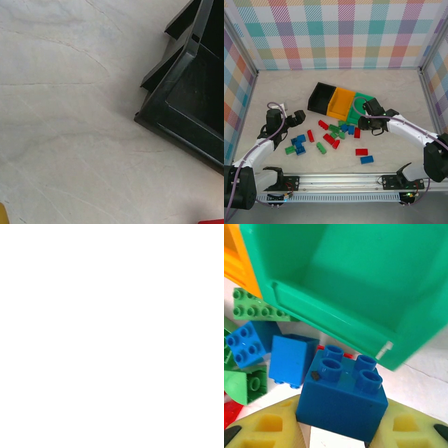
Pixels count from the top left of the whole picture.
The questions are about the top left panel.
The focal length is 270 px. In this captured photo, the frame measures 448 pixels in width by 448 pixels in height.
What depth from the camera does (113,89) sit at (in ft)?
0.797

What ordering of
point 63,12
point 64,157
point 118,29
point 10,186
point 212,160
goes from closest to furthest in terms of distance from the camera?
point 10,186 → point 64,157 → point 212,160 → point 63,12 → point 118,29

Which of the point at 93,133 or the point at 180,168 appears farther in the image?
the point at 180,168

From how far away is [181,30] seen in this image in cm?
28.3

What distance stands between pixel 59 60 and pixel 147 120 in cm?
9.1

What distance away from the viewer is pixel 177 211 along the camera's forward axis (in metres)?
0.220

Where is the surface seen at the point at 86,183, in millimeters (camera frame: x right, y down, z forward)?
(-18, 53, 198)

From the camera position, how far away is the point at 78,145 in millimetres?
207

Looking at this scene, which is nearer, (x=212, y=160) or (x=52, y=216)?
(x=52, y=216)

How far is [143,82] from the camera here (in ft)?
0.824

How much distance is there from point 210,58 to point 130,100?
0.142 m

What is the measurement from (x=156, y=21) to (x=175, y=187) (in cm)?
19.1

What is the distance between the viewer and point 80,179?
19.7cm

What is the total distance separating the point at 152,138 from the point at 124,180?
1.94 inches

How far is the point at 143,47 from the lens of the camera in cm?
28.3

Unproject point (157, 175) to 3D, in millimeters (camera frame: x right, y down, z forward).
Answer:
(39, 55, 226)

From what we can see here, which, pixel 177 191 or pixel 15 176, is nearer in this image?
pixel 15 176

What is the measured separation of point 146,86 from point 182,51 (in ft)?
0.210

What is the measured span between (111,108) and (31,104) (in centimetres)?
6.6

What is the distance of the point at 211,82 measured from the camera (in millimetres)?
304

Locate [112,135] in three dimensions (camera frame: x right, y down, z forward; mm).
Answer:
(0, 20, 223)

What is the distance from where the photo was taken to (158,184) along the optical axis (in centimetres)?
22.3

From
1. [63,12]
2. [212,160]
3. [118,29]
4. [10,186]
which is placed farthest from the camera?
[118,29]
